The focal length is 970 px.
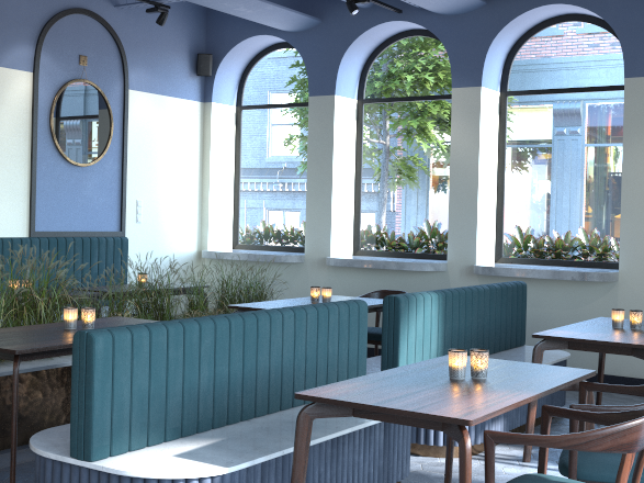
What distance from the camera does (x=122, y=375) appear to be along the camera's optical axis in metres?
3.80

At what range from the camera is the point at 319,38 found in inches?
403

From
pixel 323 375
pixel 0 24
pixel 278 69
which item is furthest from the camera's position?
pixel 278 69

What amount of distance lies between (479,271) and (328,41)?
2.95m

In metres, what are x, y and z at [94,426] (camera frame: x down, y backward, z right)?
(0.71, -3.68, -0.87)

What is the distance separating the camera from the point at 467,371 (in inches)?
171

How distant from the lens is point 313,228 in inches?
406

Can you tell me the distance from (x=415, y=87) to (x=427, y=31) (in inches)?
22.9

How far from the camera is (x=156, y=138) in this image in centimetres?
1034

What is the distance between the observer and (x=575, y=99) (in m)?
9.39

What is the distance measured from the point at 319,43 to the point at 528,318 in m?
3.56

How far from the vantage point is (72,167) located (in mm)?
9296

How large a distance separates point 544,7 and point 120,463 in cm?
678

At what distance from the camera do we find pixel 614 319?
251 inches

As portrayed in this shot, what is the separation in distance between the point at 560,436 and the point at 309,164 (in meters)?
7.26

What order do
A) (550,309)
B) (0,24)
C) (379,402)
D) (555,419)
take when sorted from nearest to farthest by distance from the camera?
(379,402) < (555,419) < (0,24) < (550,309)

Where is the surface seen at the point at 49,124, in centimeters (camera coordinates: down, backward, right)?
(-111, -901, -257)

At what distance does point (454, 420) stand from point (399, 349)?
259 centimetres

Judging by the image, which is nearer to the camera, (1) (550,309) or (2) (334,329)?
(2) (334,329)

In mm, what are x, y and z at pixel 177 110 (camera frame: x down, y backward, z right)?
(-1448, -10628, -1597)

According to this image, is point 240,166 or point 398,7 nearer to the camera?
point 398,7

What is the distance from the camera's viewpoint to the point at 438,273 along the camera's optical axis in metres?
9.58

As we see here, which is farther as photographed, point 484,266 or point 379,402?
point 484,266
